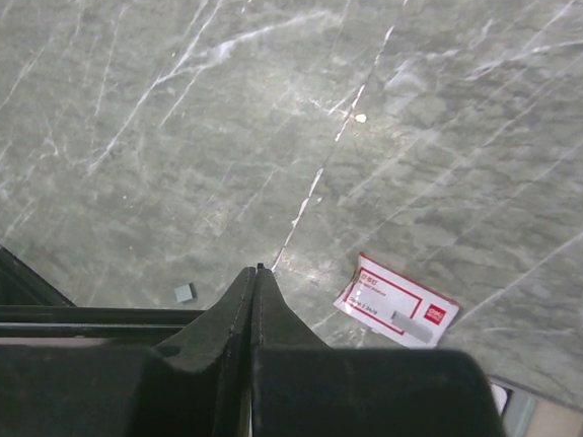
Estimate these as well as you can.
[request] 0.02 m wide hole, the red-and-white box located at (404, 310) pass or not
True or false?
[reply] False.
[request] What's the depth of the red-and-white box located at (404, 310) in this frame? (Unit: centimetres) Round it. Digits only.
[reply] 25
